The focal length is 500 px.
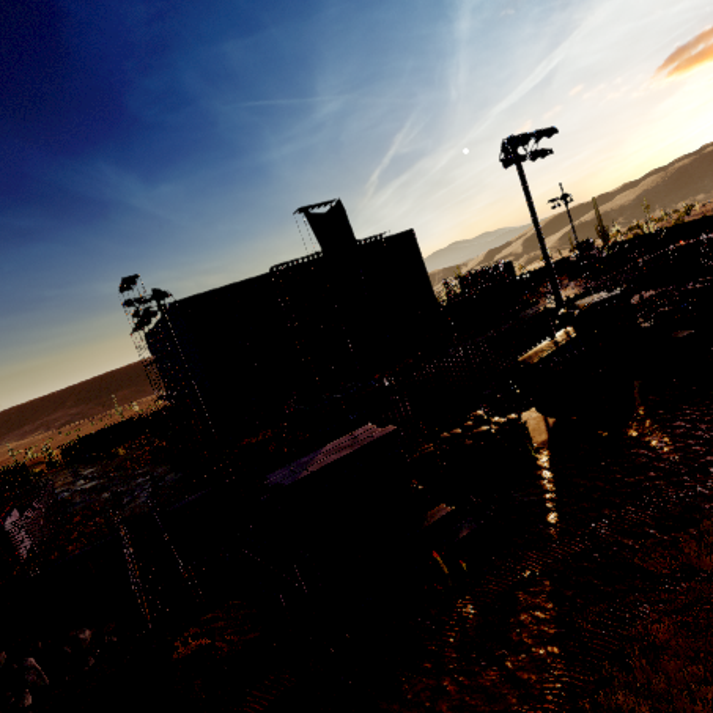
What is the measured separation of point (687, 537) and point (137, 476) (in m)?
37.2

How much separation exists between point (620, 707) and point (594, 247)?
64.7 metres

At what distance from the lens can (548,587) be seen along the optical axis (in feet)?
35.3

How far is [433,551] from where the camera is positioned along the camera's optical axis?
39.1ft

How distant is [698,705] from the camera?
726cm

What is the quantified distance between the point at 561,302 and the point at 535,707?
17588 mm

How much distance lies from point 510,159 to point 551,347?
8.16 metres

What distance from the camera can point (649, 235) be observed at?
61.4 m

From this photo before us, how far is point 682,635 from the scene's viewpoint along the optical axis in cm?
850

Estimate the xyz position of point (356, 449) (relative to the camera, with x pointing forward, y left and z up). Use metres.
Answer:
(14.90, 0.02, -2.77)

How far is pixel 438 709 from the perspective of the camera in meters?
8.71

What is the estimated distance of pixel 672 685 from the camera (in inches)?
297

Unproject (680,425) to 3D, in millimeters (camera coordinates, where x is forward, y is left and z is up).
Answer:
(15940, -10211, -2195)

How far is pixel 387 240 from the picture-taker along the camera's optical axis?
49.1 metres

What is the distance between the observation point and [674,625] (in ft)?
28.0

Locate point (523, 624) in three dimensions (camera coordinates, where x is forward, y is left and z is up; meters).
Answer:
(9.98, -3.32, -5.35)
